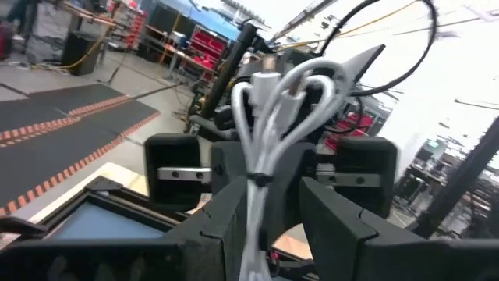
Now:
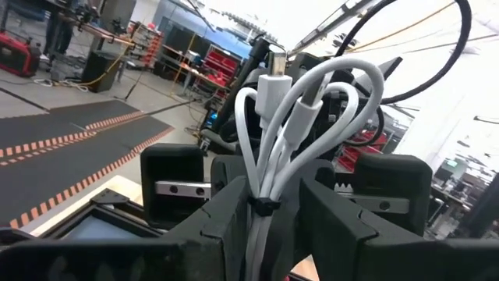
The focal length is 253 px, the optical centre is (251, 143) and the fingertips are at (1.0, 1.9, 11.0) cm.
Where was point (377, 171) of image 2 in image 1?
[354, 151]
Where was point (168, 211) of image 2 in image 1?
[171, 194]
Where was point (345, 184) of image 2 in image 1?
[328, 164]
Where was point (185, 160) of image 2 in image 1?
[184, 148]
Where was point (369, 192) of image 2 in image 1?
[348, 170]
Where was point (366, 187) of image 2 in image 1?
[346, 166]
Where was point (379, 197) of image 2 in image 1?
[356, 173]
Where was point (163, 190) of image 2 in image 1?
[165, 176]
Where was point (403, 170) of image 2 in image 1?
[375, 150]
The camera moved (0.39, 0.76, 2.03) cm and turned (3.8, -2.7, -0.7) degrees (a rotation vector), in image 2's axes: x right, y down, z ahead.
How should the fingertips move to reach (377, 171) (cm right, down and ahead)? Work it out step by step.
Match in image 1: (354, 151)
Lens distortion: small
Corrected for the turn = (354, 151) rotated by (-3.8, 2.7, 0.7) degrees = (368, 170)
Disparity in x = 368 - 377 = -9 px, too small to triangulate
Estimated depth ≈ 17.1 cm
Right of the camera = (x - centre x) * depth / focal length = (377 - 251) * 17.1 / 253 = 8.5 cm
Down from the camera = (y - centre y) * depth / focal length = (171 - 143) * 17.1 / 253 = 1.9 cm
Offset = (right, down, depth) - fingertips = (8.5, 1.9, 17.1) - (1.0, 1.9, 11.0) = (7.5, 0.0, 6.1) cm
Between the fingers? no
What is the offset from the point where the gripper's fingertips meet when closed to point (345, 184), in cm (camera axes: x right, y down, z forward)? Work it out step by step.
Match in image 1: (328, 164)
Lens distortion: small
Corrected for the turn = (328, 164) rotated by (-3.8, 2.7, 0.7) degrees = (342, 183)
Disparity in x = 342 - 345 = -3 px, too small to triangulate
Estimated depth ≈ 18.3 cm
Right of the camera = (x - centre x) * depth / focal length = (345 - 251) * 18.3 / 253 = 6.8 cm
Down from the camera = (y - centre y) * depth / focal length = (184 - 143) * 18.3 / 253 = 3.0 cm
Offset = (right, down, depth) - fingertips = (6.8, 3.0, 18.3) - (1.0, 1.9, 11.0) = (5.8, 1.1, 7.3) cm
Between the fingers? no
